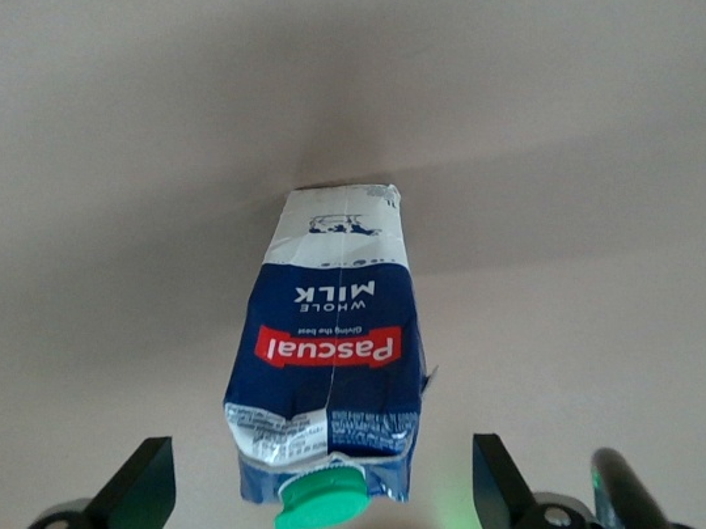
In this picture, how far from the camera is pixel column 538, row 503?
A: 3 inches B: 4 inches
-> B
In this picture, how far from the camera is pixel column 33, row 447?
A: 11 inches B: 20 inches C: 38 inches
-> B
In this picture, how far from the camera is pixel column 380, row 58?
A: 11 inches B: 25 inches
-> A
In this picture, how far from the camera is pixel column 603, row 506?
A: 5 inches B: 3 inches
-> A
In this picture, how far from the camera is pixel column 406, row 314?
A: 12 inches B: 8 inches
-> B
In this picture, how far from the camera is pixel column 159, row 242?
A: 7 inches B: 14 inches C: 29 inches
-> B
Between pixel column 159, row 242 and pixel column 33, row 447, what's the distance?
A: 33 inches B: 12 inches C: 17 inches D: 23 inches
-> B
